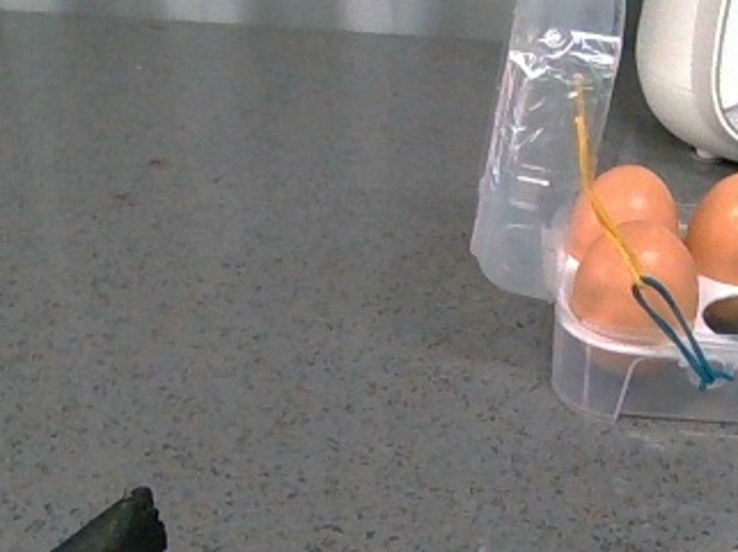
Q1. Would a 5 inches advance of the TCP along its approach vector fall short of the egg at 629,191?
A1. Yep.

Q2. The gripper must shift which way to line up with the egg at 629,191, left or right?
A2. Right.

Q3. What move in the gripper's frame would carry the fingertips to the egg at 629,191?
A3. 2.2 inches to the right, 2.0 inches down, 9.2 inches forward.

